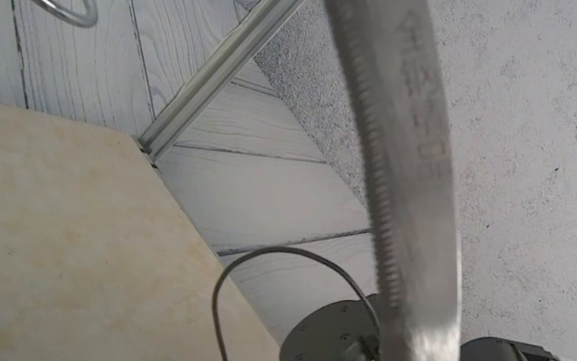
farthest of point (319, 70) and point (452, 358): point (319, 70)
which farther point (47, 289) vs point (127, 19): point (127, 19)
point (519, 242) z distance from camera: 26 inches
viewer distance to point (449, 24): 28 inches
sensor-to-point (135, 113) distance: 32 inches
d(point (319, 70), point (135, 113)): 11 inches
